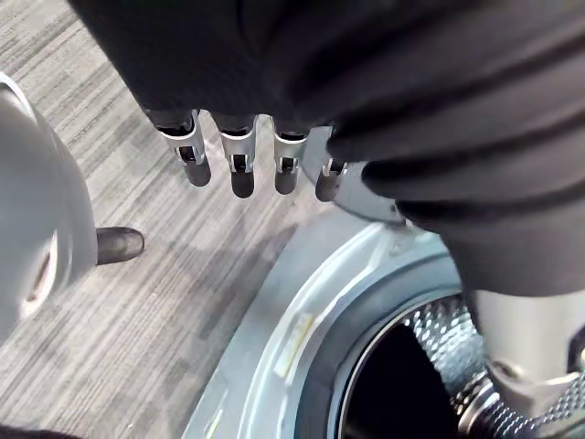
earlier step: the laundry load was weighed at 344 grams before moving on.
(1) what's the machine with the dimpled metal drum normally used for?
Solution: it's normally used for washing clothes.
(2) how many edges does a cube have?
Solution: a cube has 12 edges.
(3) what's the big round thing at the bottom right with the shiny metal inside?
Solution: a washing machine drum opening
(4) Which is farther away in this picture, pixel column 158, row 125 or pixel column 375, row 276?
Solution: Pixel column 375, row 276.
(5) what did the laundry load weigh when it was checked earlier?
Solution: it weighed 344 grams.
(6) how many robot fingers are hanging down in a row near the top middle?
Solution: there are four of them.
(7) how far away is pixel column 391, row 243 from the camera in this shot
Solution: About 34.4 centimetres.
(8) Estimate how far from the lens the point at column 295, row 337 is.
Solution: About 35.5 centimetres.
